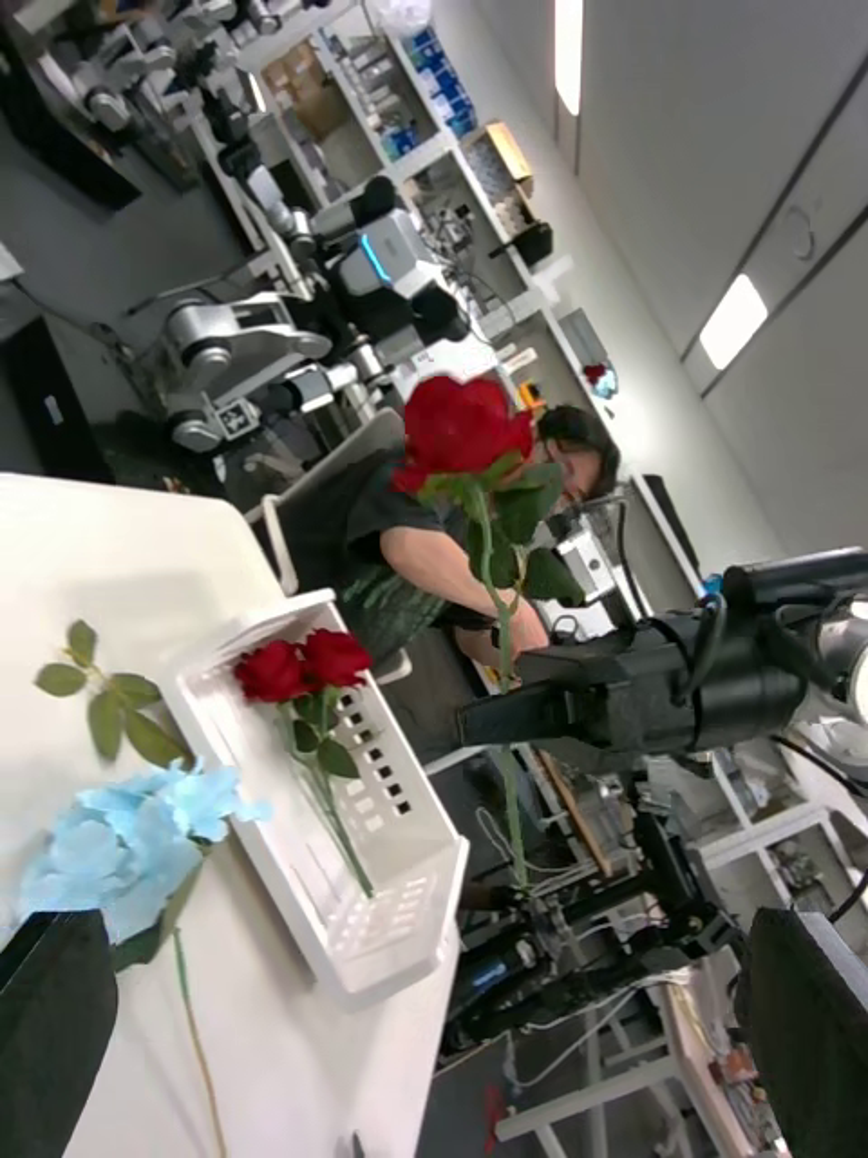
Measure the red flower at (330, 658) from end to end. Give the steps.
Actual size ≈ 7.7 cm
Edge pixels: (304, 661), (368, 655)
Size in the image = √((368 − 304)² + (661 − 655)²) = 64 px
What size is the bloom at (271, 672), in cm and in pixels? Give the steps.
Actual size ≈ 6.7 cm
Edge pixels: (241, 683), (301, 663)
Size in the image = √((301 − 241)² + (683 − 663)²) = 63 px
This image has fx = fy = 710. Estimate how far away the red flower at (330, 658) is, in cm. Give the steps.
Depth = focal length × actual size ÷ size in the image = 710 × 7.7 ÷ 64 = 85.4 cm
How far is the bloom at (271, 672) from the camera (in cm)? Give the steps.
Depth = focal length × actual size ÷ size in the image = 710 × 6.7 ÷ 63 = 75.5 cm
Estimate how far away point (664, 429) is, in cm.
564.0
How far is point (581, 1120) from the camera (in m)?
3.017
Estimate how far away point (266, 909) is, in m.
0.647
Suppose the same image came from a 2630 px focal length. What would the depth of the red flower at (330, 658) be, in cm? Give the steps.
Depth = focal length × actual size ÷ size in the image = 2630 × 7.7 ÷ 64 = 316.4 cm
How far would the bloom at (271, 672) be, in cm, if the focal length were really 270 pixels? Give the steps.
Depth = focal length × actual size ÷ size in the image = 270 × 6.7 ÷ 63 = 28.7 cm
